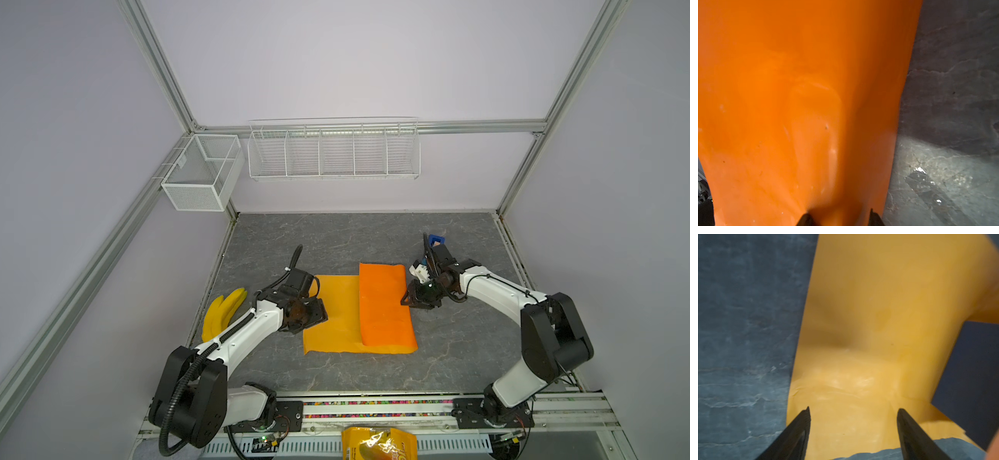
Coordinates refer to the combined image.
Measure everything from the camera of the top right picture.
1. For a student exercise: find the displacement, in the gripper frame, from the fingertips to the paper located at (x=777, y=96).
Left: 2.4 cm / up: 6.5 cm / forward: 0.7 cm
